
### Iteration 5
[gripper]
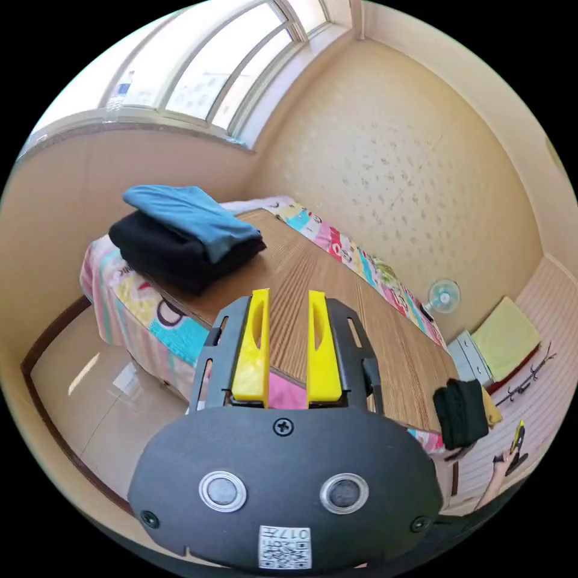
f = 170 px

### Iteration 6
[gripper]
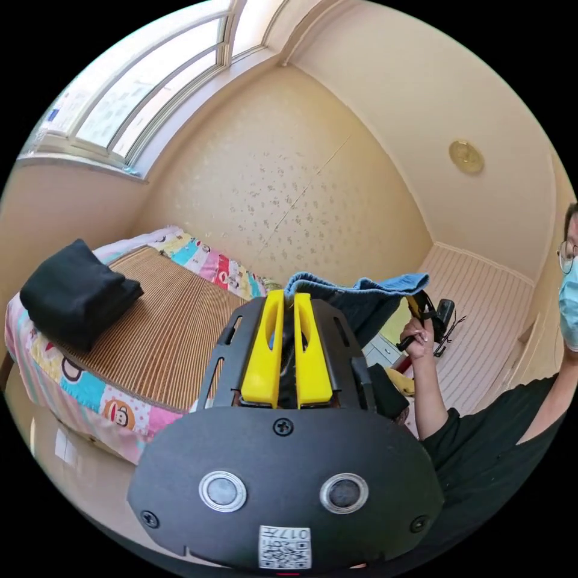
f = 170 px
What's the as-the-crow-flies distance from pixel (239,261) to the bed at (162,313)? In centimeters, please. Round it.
120

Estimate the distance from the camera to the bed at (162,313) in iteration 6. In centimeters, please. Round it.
49

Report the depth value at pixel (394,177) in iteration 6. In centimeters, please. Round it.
164

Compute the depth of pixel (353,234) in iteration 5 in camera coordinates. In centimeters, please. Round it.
147

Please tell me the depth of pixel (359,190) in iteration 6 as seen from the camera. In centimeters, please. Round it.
163

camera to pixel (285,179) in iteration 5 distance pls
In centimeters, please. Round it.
136

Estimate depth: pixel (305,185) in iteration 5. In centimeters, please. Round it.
135

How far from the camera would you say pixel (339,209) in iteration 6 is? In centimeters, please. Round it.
168

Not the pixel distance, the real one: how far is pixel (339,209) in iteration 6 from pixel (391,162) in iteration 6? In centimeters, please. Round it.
106

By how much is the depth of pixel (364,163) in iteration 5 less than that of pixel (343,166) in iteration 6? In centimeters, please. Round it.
36

